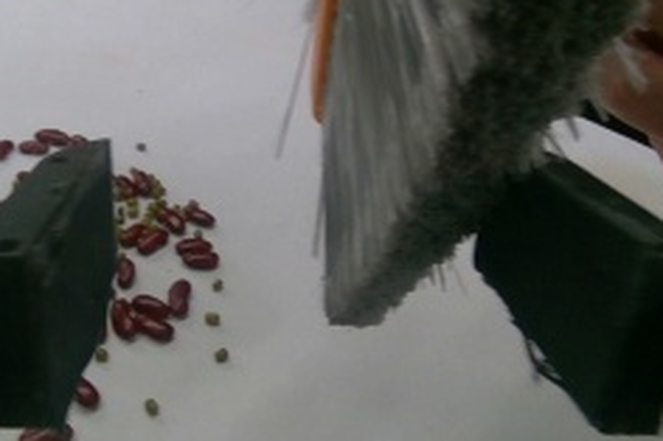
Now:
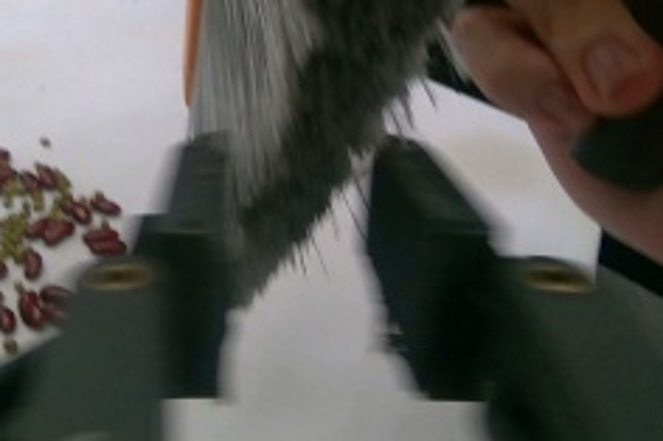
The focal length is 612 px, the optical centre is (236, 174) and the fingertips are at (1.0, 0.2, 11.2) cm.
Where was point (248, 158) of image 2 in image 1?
[397, 175]
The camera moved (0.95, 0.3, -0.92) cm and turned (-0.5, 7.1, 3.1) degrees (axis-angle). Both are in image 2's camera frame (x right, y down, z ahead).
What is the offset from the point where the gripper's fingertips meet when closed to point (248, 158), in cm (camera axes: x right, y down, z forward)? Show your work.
Same point in image 1: (397, 175)
Lens distortion: small
Corrected for the turn = (397, 175) rotated by (0.5, -7.1, -3.1) degrees = (318, 163)
Parallax in x = 318 - 248 = 70 px
Pixels from centre = 318 - 236 = 82 px
Depth = (focal length * move right - pixels from centre * move ahead) / parallax = (612 * 0.95 - 82 * (-0.92)) / 70 = (581.4 - (-75.44)) / 70 = 656.84 / 70 = 9.4 cm
Right of the camera = (x - centre x) * depth / focal length = (248 - 236) * 9.4 / 612 = 0.2 cm
Down from the camera = (y - centre y) * depth / focal length = (158 - 174) * 9.4 / 612 = -0.2 cm
Offset = (right, down, depth) - fingertips = (0.2, -0.2, 9.4) - (1.0, 0.2, 11.2) = (-0.8, -0.4, -1.8) cm
Between the fingers? yes
